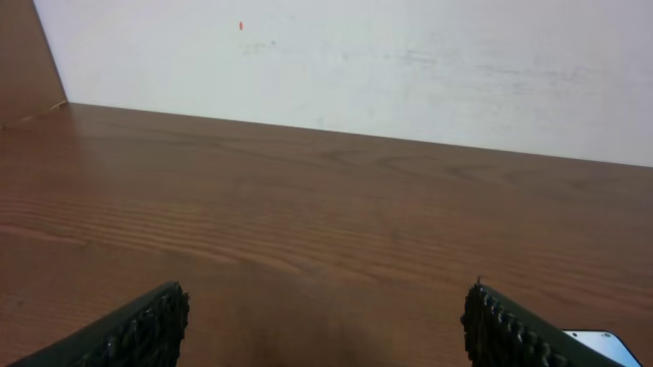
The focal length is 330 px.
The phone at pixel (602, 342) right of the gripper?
yes
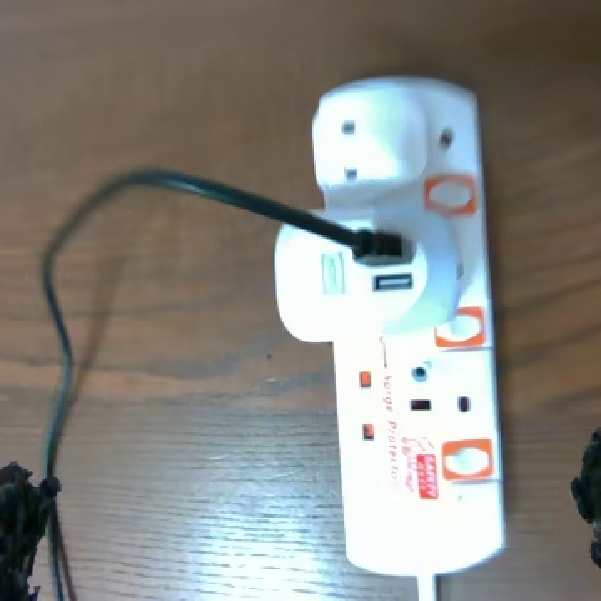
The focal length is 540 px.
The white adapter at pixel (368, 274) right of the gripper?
yes
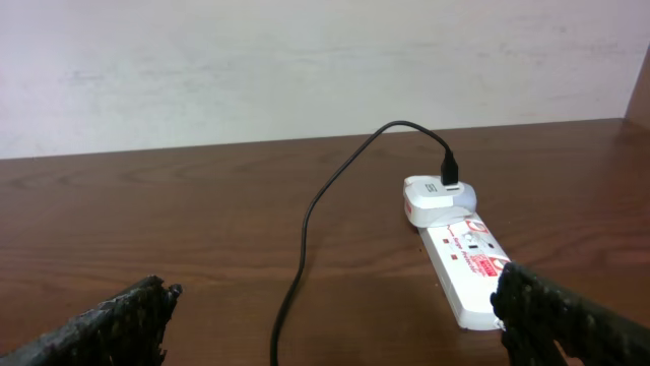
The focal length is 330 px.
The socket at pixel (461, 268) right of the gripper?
yes
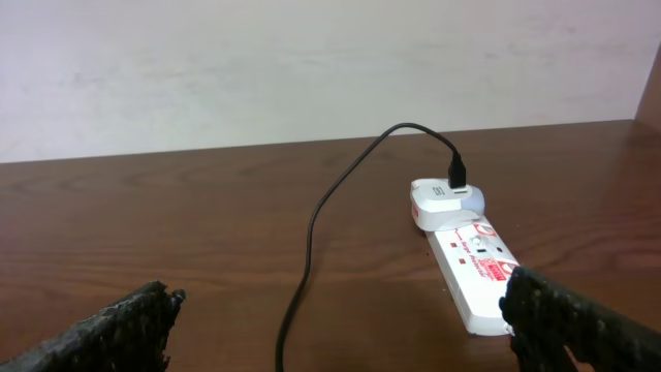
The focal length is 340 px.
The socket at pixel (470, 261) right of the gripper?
yes
